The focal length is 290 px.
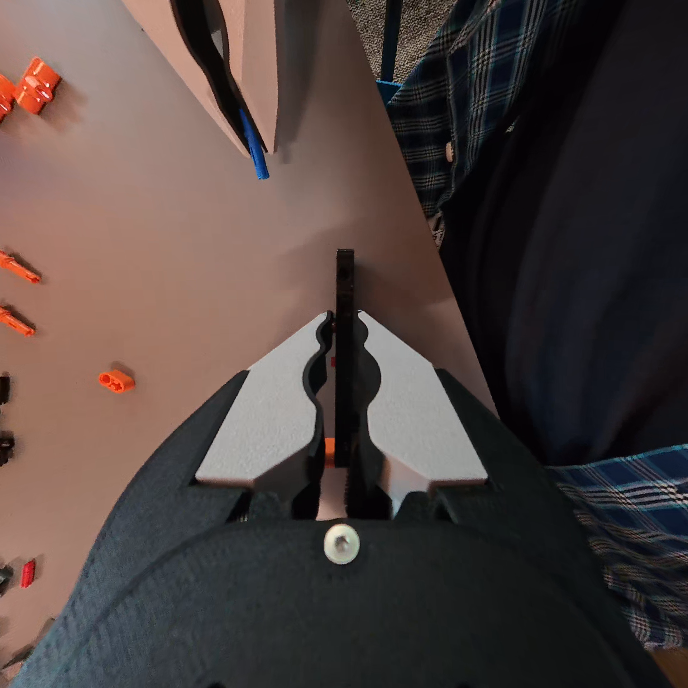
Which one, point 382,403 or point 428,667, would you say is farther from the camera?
point 382,403

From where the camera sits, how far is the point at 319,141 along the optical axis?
0.482 ft

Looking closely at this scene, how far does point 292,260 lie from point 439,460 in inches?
4.84

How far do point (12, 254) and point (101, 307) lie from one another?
58 mm

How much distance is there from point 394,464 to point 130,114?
21.1 cm

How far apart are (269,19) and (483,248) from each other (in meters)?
0.117

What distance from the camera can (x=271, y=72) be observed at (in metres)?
0.100

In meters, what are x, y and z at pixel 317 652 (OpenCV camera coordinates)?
(-0.004, 0.041, 0.039)

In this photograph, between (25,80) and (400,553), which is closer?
(400,553)

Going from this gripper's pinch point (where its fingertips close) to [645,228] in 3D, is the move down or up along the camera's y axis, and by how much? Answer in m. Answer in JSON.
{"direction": "up", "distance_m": 0.020}

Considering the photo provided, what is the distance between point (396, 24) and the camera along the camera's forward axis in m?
0.518

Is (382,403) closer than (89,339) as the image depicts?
Yes

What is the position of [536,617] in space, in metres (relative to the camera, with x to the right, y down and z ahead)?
(0.028, 0.039, 0.041)

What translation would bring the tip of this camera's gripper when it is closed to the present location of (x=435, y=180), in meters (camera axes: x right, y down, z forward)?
(0.057, -0.086, 0.026)

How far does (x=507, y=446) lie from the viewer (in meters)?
0.070

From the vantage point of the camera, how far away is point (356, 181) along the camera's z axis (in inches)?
5.82

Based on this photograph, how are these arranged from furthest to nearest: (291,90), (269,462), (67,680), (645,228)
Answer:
(291,90) → (645,228) → (269,462) → (67,680)

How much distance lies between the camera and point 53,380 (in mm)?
169

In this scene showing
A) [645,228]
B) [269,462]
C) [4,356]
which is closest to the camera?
[269,462]

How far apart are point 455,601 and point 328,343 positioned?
0.094 meters

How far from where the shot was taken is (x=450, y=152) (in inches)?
6.39

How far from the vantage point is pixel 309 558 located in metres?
0.047

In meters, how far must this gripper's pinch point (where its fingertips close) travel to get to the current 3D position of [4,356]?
0.201

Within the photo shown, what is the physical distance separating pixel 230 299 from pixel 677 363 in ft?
0.595

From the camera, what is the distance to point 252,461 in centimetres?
6.7

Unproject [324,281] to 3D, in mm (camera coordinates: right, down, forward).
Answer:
(-10, -33, 154)

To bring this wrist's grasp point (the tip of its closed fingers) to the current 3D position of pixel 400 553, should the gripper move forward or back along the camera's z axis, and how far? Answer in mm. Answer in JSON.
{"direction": "back", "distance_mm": 104}
